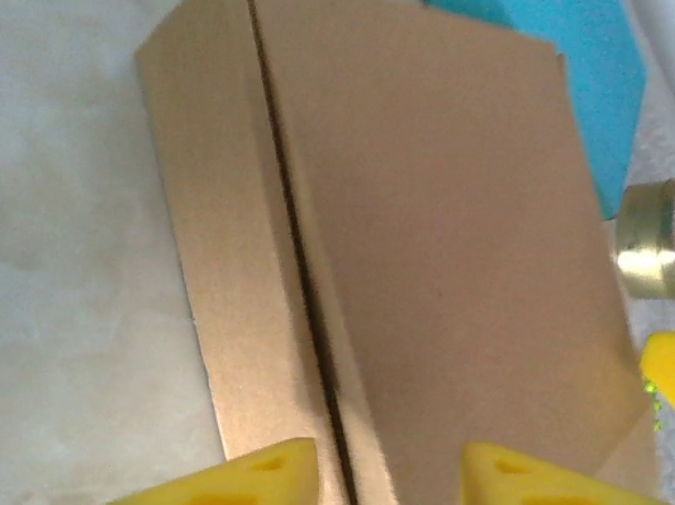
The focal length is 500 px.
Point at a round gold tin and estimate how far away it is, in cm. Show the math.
Pixel: (660, 222)
Edge pixels: (659, 182), (659, 298)
Span in pixels = 298 - 182 = 116 px
Actual span: about 8.9 cm
Depth = focal length * actual span / span in pixels = 500 * 8.9 / 116 = 38.4 cm
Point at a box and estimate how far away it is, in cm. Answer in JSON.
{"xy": [412, 128], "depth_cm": 12.6}
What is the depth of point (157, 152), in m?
0.133
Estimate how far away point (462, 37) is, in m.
0.148
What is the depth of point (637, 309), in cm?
41.8
